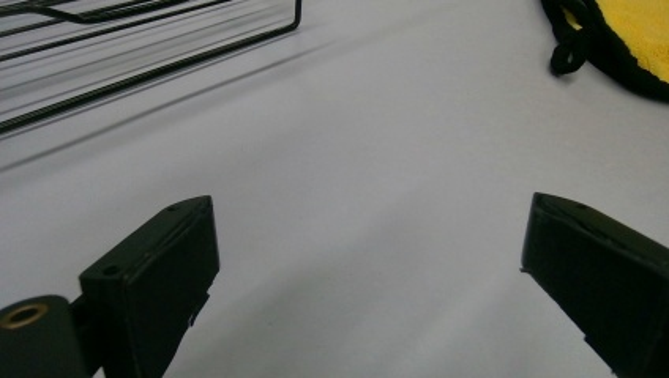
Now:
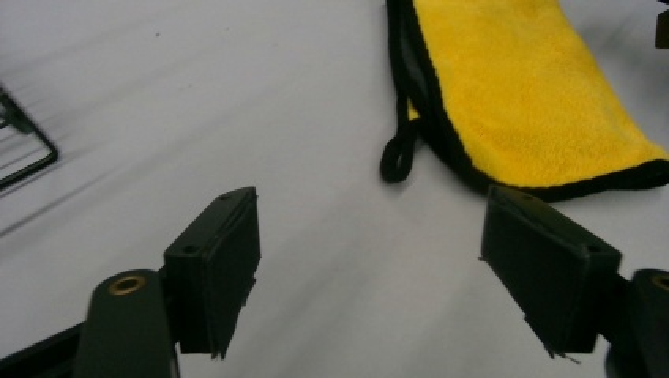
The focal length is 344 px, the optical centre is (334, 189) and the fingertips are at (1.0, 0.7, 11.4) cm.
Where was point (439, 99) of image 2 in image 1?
[601, 17]
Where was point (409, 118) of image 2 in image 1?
[575, 28]
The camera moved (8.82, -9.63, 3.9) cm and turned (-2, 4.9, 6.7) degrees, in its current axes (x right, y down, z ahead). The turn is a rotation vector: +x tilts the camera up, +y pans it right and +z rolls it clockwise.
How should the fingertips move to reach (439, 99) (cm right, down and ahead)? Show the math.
Same point in image 1: (601, 17)
Lens distortion: small
With the camera's turn undone = (601, 17) rotated by (2, -4.9, -6.7) degrees = (540, -15)
Parallax in y = -15 − 99 = -114 px
Pixels from centre = -15 − 189 = -204 px
Depth = (focal length × move down − pixels from centre × move ahead) / parallax = (344 × (-9.63) − (-204) × 3.9) / (-114) = (-3312.72 − (-795.6)) / (-114) = -2517.12 / (-114) = 22.1 cm
Right of the camera = (x − centre x) × depth / focal length = (439 − 334) × 22.1 / 344 = 6.7 cm
Down from the camera = (y − centre y) × depth / focal length = (99 − 189) × 22.1 / 344 = -5.8 cm
From the fingertips = (right, down, depth) − fingertips = (6.7, -5.8, 22.1) − (1.0, 0.7, 11.4) = (5.7, -6.5, 10.7) cm
If I closed now, would that point be between the fingertips? no
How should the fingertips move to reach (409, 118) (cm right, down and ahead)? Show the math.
Same point in image 1: (575, 28)
Lens distortion: small
With the camera's turn undone = (575, 28) rotated by (2, -4.9, -6.7) degrees = (517, -3)
Parallax in y = -3 − 118 = -121 px
Pixels from centre = -3 − 189 = -192 px
Depth = (focal length × move down − pixels from centre × move ahead) / parallax = (344 × (-9.63) − (-192) × 3.9) / (-121) = (-3312.72 − (-748.8)) / (-121) = -2563.92 / (-121) = 21.2 cm
Right of the camera = (x − centre x) × depth / focal length = (409 − 334) × 21.2 / 344 = 4.6 cm
Down from the camera = (y − centre y) × depth / focal length = (118 − 189) × 21.2 / 344 = -4.4 cm
From the fingertips = (right, down, depth) − fingertips = (4.6, -4.4, 21.2) − (1.0, 0.7, 11.4) = (3.6, -5.1, 9.8) cm
If I closed now, would that point be between the fingertips? no
